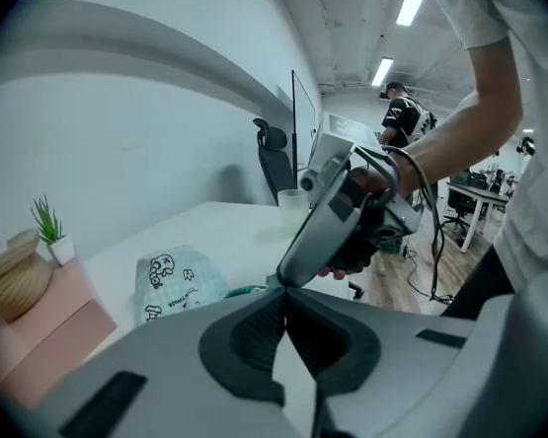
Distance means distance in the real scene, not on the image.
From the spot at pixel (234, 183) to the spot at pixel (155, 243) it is 674 mm.
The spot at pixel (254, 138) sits 1066 mm from the camera.
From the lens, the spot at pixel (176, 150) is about 551 mm away.
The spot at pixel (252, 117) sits 996 mm from the camera.
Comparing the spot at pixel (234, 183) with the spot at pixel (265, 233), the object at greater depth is the spot at pixel (234, 183).
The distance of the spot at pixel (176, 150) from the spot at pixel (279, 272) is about 701 mm.
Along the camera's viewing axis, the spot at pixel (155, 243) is 339 mm out.
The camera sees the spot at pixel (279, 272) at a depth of 104 mm.
